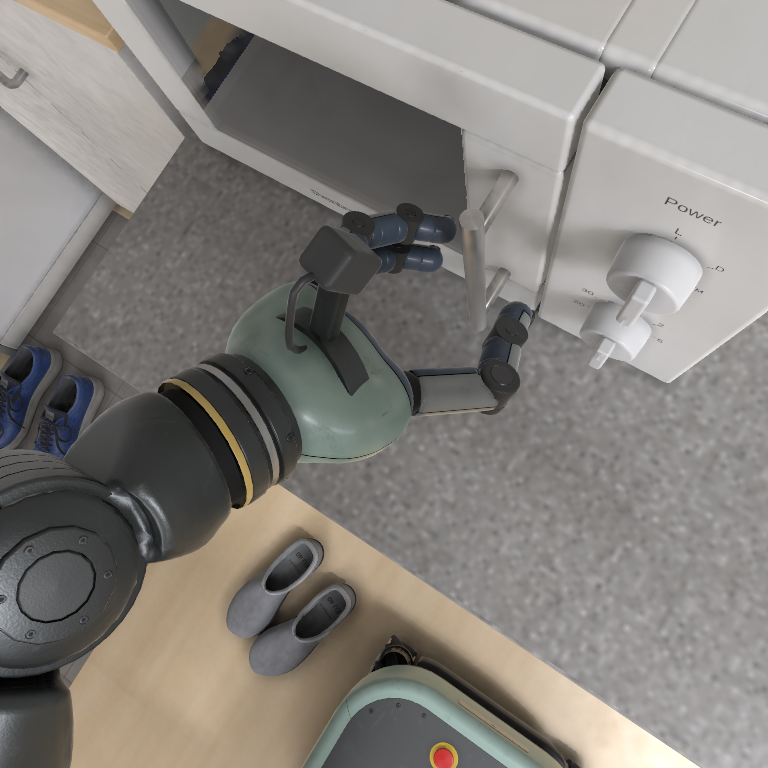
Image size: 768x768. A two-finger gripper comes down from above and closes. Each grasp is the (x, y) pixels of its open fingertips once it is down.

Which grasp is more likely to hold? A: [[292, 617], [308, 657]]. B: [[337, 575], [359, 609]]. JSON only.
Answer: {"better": "A", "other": "slips"}

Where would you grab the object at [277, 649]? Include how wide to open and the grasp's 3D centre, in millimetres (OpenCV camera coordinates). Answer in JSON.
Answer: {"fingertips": [[296, 612], [314, 651]], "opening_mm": 89, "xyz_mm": [-168, 528, 1327]}

